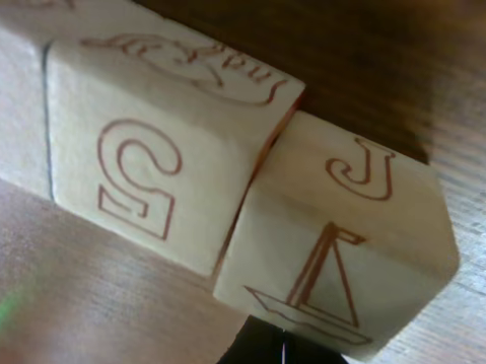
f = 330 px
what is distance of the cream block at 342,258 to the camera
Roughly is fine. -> Around 5 centimetres
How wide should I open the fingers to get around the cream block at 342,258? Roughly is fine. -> Around 3 centimetres
